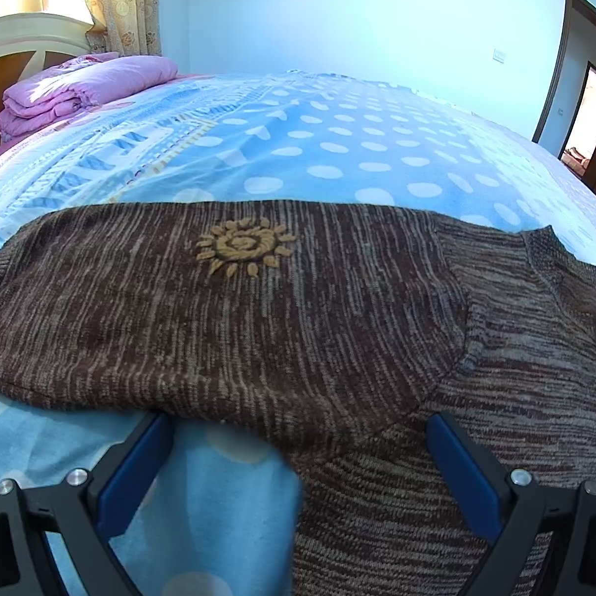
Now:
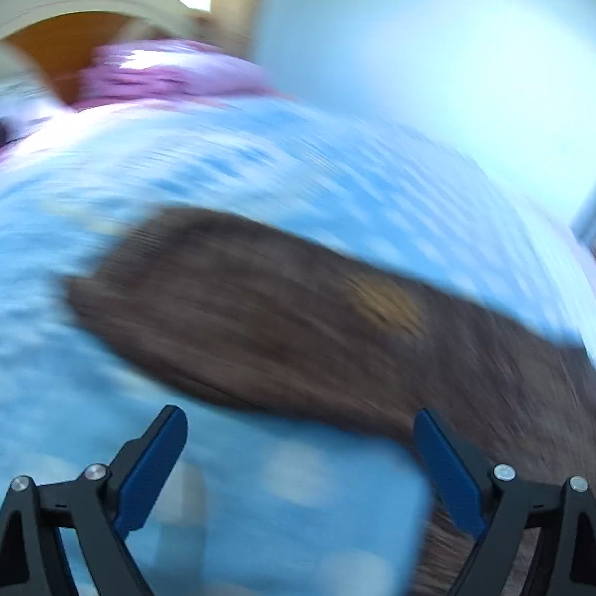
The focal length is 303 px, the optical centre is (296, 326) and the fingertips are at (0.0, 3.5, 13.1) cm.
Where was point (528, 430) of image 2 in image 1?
[486, 369]
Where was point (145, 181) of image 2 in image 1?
[22, 206]
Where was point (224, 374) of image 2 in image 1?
[51, 376]
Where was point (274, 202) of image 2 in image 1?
[135, 178]
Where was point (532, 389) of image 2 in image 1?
[485, 307]
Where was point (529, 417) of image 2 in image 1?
[484, 346]
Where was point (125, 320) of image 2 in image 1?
out of view
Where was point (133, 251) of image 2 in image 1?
out of view
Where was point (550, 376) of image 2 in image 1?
[515, 285]
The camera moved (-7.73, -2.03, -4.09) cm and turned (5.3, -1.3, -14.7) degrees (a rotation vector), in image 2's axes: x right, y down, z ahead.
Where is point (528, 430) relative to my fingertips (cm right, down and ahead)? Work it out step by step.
Same point in image 1: (486, 369)
Lens distortion: too large to triangulate
Depth by eye ~ 15.0 cm
Right of the camera ~ 15.6 cm
Down from the camera ~ 7.0 cm
From the fingertips = (right, down, depth) - fingertips = (15.6, 7.0, 15.0) - (0.0, 3.5, 13.1) = (15.6, 3.5, 1.9) cm
Would closing now pinch that exact spot? no
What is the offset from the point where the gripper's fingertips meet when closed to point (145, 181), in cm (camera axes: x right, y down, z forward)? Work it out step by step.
Same point in image 1: (22, 206)
Lens distortion: too large to triangulate
Depth by eye ~ 23.8 cm
Right of the camera ~ -14.4 cm
Down from the camera ~ -13.8 cm
From the fingertips = (right, down, depth) - fingertips = (-14.4, -13.8, 23.8) - (0.0, 3.5, 13.1) = (-14.4, -17.3, 10.7) cm
Would closing now pinch that exact spot? no
